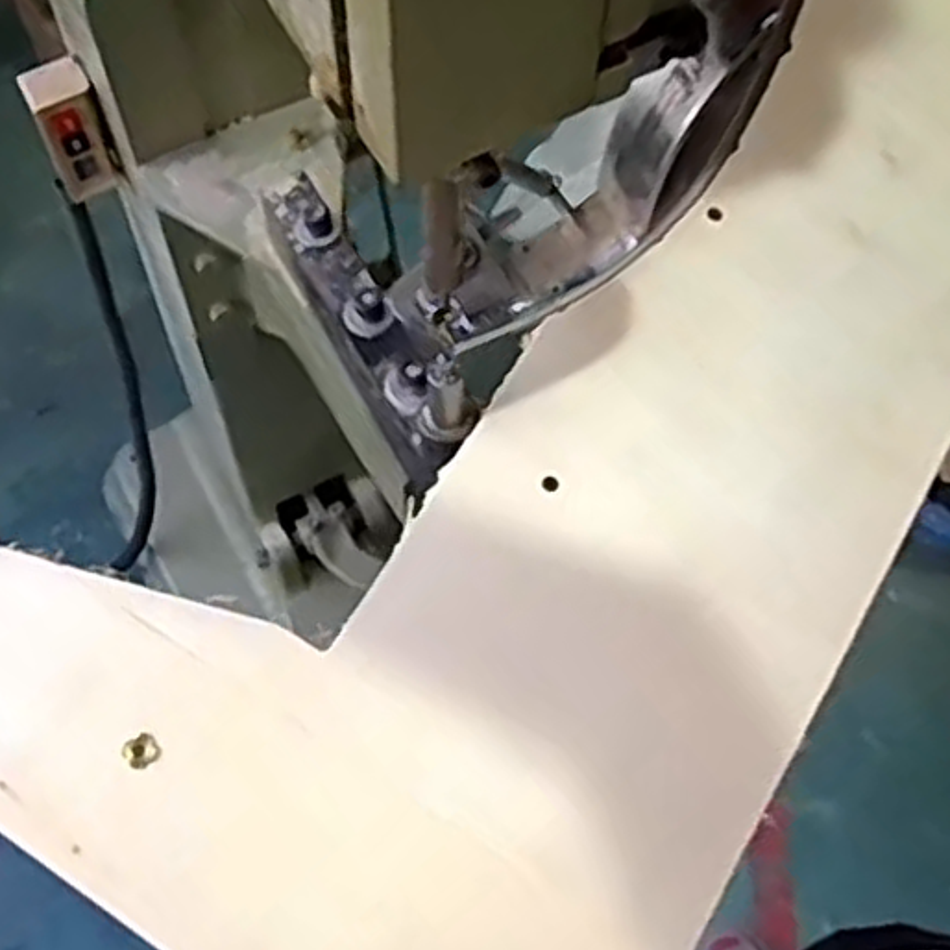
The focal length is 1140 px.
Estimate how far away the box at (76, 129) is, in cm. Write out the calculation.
Edges: (44, 62), (100, 194)
Real size ~ 11.8 cm
Apparent size = sqrt((100 - 44)**2 + (194 - 62)**2) = 143 px
Depth = focal length * real size / apparent size = 1140 * 11.8 / 143 = 94.1 cm
